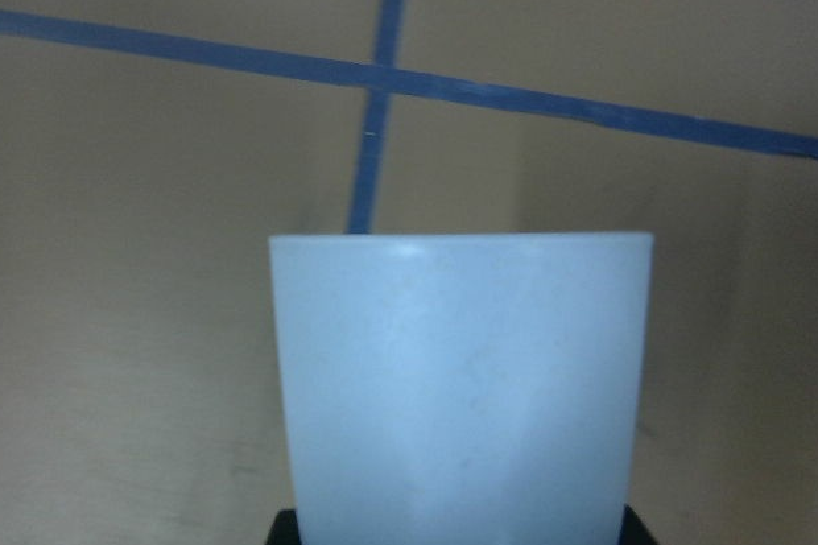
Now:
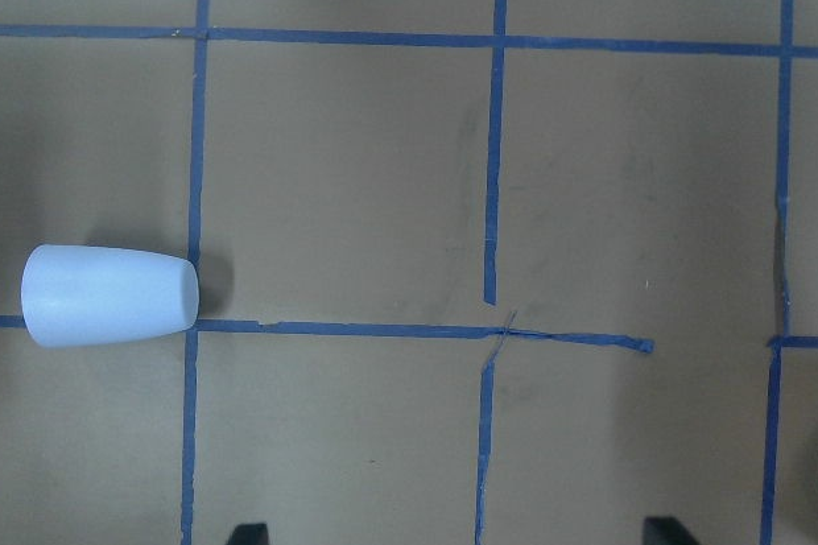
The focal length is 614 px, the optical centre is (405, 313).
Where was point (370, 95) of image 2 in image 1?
[127, 153]
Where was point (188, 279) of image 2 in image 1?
out of view
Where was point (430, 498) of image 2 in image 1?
out of view
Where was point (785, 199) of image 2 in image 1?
out of view
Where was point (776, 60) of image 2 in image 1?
out of view
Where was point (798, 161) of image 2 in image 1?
out of view
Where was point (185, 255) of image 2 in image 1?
out of view
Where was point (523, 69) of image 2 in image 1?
[429, 142]
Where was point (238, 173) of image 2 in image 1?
out of view
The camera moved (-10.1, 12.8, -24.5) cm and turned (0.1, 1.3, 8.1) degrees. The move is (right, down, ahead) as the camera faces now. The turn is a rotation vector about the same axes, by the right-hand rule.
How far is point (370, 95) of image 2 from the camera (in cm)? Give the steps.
Same point in image 1: (127, 153)
Lens distortion: small
With the camera's turn undone = (127, 153) rotated by (-0.1, -1.3, -8.1) degrees = (90, 195)
Shift in x = 90 - 370 = -280 px
Pixels from centre = 90 - 405 = -315 px
Depth = (focal length * move right - pixels from centre * move ahead) / shift = (614 * (-10.1) - (-315) * (-24.5)) / (-280) = (-6201.4 - 7717.5) / (-280) = -13918.9 / (-280) = 49.7 cm
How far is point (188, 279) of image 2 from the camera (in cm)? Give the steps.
Same point in image 1: out of view, so can't triangulate
Estimated depth ~ 46.2 cm
